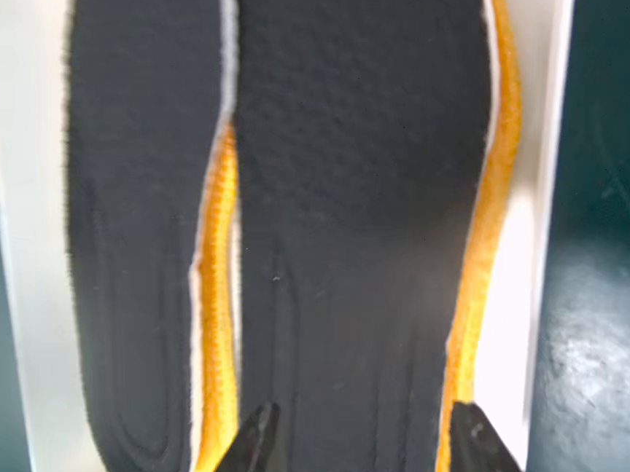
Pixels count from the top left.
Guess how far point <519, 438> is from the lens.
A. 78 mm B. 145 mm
B
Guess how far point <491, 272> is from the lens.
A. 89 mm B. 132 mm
B
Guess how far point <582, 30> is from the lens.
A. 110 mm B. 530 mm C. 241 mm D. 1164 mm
A
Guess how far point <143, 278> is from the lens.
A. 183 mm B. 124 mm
A
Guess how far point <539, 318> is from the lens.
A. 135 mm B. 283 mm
A
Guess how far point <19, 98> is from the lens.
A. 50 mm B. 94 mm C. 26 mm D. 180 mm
D
